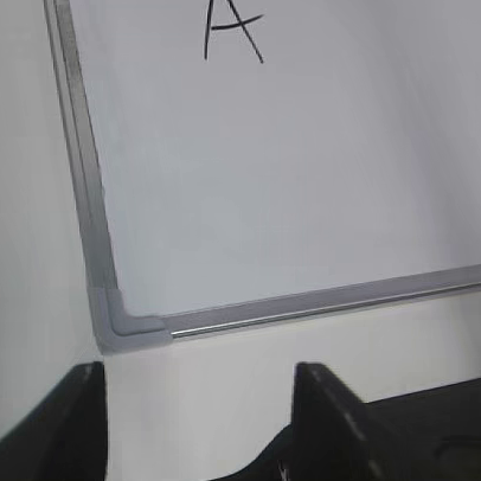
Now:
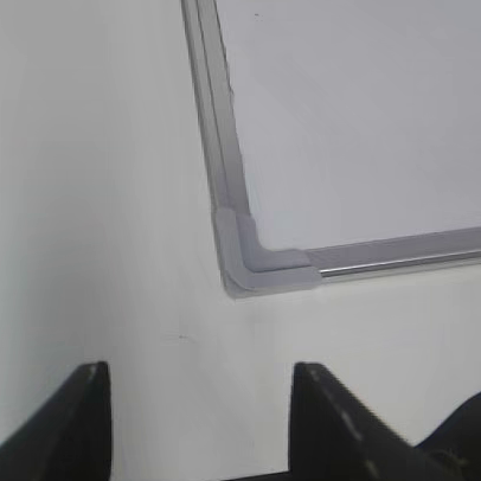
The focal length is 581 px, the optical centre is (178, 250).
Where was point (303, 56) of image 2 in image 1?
[160, 158]
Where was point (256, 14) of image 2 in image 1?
[122, 123]
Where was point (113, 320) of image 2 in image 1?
[3, 381]
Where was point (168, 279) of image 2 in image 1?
[51, 343]
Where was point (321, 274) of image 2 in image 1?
[173, 335]
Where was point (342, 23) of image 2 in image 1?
[190, 132]
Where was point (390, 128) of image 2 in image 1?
[225, 218]
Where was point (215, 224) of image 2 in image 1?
[89, 296]
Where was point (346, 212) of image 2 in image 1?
[192, 285]
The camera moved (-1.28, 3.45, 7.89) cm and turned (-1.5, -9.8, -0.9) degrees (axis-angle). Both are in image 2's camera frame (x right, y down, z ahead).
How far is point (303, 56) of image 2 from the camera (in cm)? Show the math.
In image 1: (160, 158)
Lens distortion: small
Corrected for the turn = (160, 158) rotated by (1.5, 9.8, 0.9) degrees = (262, 142)
Disparity in y = 142 - 56 = 86 px
Pixels from centre = 142 - 250 = -108 px
Depth = (focal length * move down - pixels from centre * move ahead) / disparity = (581 * 3.45 - (-108) * 7.89) / 86 = (2004.45 - (-852.12)) / 86 = 2856.57 / 86 = 33.2 cm
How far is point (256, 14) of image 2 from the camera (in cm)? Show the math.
In image 1: (122, 123)
Lens distortion: small
Corrected for the turn = (122, 123) rotated by (1.5, 9.8, 0.9) degrees = (224, 107)
Disparity in y = 107 - 14 = 93 px
Pixels from centre = 107 - 250 = -143 px
Depth = (focal length * move down - pixels from centre * move ahead) / disparity = (581 * 3.45 - (-143) * 7.89) / 93 = (2004.45 - (-1128.27)) / 93 = 3132.72 / 93 = 33.7 cm
